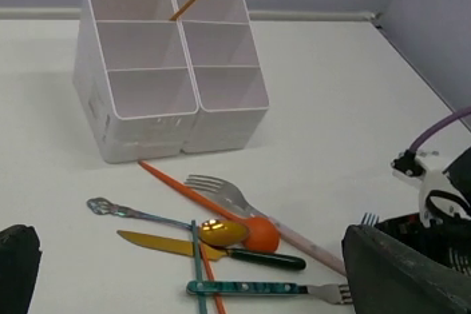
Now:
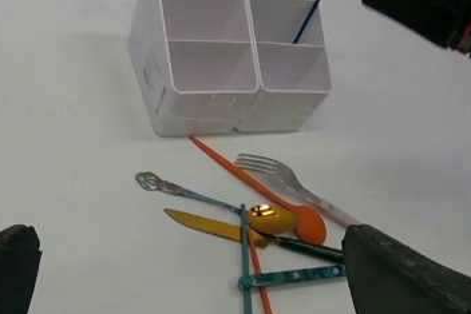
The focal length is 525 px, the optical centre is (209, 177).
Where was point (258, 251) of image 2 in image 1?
[211, 264]
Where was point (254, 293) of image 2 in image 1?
[210, 302]
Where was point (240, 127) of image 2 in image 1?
[186, 148]
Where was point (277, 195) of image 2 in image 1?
[226, 210]
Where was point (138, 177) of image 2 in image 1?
[89, 203]
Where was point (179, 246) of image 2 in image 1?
[134, 265]
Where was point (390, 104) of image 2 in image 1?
[330, 117]
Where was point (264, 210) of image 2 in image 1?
[214, 224]
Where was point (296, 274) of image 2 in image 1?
[245, 286]
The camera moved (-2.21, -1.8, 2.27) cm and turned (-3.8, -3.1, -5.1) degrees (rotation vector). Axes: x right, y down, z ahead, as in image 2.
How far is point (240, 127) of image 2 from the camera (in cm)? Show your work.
Same point in image 1: (186, 148)
Lens distortion: small
With the camera's turn undone = (186, 148) rotated by (3.8, 3.1, 5.1) degrees = (219, 112)
Parallax in x = 219 - 240 = -21 px
Pixels from centre = 219 - 209 = 10 px
Depth = (focal length · move right - pixels from centre · move ahead) / parallax = (525 · (-2.21) - 10 · 2.27) / (-21) = (-1160.25 - 22.7) / (-21) = -1182.95 / (-21) = 56.3 cm
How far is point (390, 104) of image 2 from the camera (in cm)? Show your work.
Same point in image 1: (330, 117)
Lens distortion: small
With the camera's turn undone = (330, 117) rotated by (3.8, 3.1, 5.1) degrees = (368, 93)
Parallax in x = 368 - 390 = -22 px
Pixels from centre = 368 - 209 = 159 px
Depth = (focal length · move right - pixels from centre · move ahead) / parallax = (525 · (-2.21) - 159 · 2.27) / (-22) = (-1160.25 - 360.93) / (-22) = -1521.18 / (-22) = 69.1 cm
